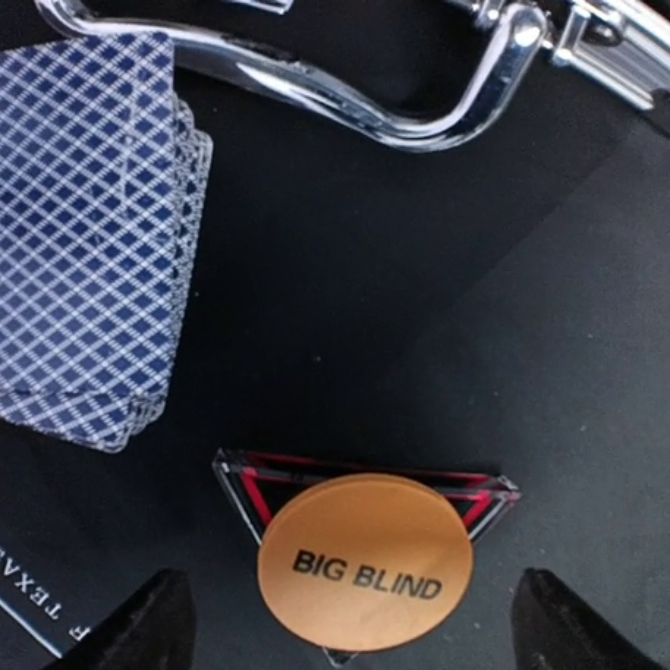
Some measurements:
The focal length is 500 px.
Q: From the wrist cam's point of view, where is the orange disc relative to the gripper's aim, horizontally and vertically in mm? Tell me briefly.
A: About 3mm to the right and 2mm up.
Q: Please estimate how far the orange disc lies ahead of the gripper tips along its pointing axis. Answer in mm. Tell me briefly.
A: 10mm more.
